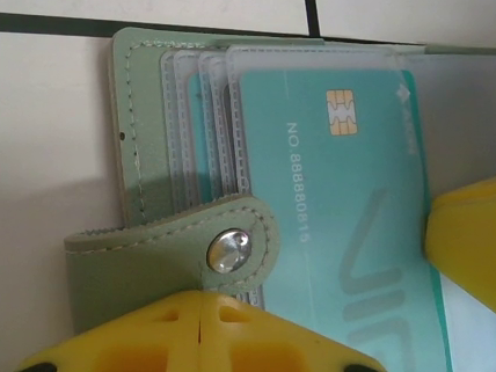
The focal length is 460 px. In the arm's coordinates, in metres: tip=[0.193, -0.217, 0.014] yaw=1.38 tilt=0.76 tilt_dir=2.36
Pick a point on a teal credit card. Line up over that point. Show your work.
Teal credit card: at (336, 162)
Spot straight below the gripper: (184, 308)
Error right in the image ≈ 0.034 m
Error up in the image ≈ 0.033 m
Image right, in the arm's axes = (cos(yaw), sin(yaw)) = (cos(1.38), sin(1.38)) = (0.190, 0.982)
Image up, in the arm's axes = (-sin(yaw), cos(yaw)) = (-0.982, 0.190)
Move = error right × image right + error up × image up = 0.034 × (0.190, 0.982) + 0.033 × (-0.982, 0.190) = (-0.026, 0.040) m
Target = tip + move = (0.193, -0.217) + (-0.026, 0.040) = (0.167, -0.177) m
Length of the move = √((-0.026)² + 0.040²) = 0.048 m
Lined up before the move (within 0.02 m)? 0.048 ≥ 0.02, so no
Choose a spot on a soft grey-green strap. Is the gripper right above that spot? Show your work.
Soft grey-green strap: at (124, 269)
Spot straight below the gripper: (184, 308)
Error right in the image ≈ -0.018 m
Error up in the image ≈ 0.011 m
Image right, in the arm's axes = (cos(yaw), sin(yaw)) = (cos(1.38), sin(1.38)) = (0.190, 0.982)
Image up, in the arm's axes = (-sin(yaw), cos(yaw)) = (-0.982, 0.190)
Move = error right × image right + error up × image up = -0.018 × (0.190, 0.982) + 0.011 × (-0.982, 0.190) = (-0.014, -0.016) m
Target = tip + move = (0.193, -0.217) + (-0.014, -0.016) = (0.179, -0.233) m
Length of the move = √((-0.014)² + (-0.016)²) = 0.021 m
Lined up (within 0.02 m)? 0.021 ≥ 0.02, so no
